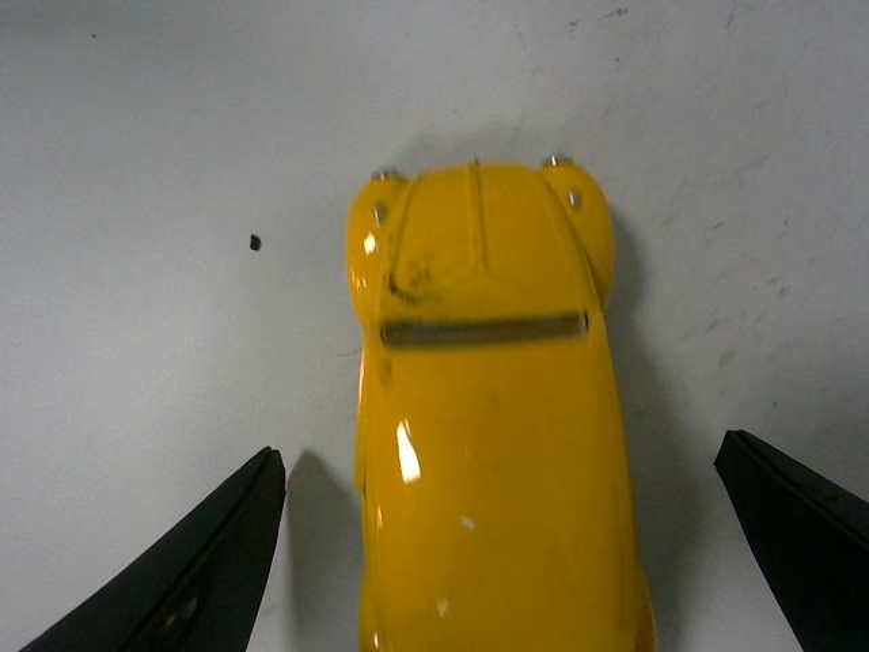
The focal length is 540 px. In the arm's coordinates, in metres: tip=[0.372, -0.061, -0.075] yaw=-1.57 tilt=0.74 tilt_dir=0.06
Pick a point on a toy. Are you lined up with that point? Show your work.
Toy: at (489, 394)
Going straight down, the gripper lands at: (477, 453)
Gap right in the image ≈ 0.001 m
Gap up in the image ≈ 0.008 m
Image right, in the arm's axes = (cos(yaw), sin(yaw)) = (cos(-1.57), sin(-1.57)) = (0.001, -1.000)
Image up, in the arm's axes = (-sin(yaw), cos(yaw)) = (1.000, 0.001)
Move = gap right × image right + gap up × image up = 0.001 × (0.001, -1.000) + 0.008 × (1.000, 0.001) = (0.008, -0.001) m
New position = tip + move = (0.372, -0.061) + (0.008, -0.001) = (0.380, -0.062) m
Length of the move = √(0.008² + (-0.001)²) = 0.008 m
Lined up (within 0.02 m)? 0.008 < 0.02, so yes
